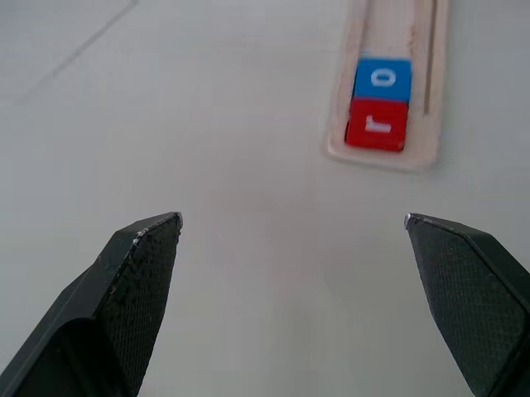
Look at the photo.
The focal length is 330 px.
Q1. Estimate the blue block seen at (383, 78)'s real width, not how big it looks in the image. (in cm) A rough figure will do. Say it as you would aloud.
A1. Three centimetres.

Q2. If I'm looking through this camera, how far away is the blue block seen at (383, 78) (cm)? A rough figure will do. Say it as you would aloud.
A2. Nineteen centimetres.

